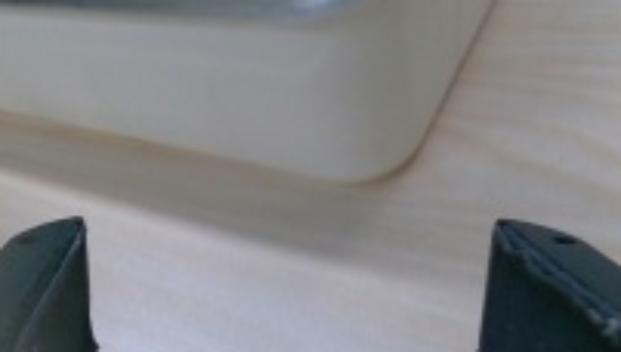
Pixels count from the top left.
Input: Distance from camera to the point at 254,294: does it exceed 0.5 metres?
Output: No.
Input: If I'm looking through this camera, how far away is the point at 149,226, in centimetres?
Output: 24.3 centimetres.
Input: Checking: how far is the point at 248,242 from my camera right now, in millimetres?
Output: 228 millimetres.
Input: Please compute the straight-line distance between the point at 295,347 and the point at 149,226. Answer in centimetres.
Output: 7.8 centimetres.
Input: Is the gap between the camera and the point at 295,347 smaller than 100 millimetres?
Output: No.
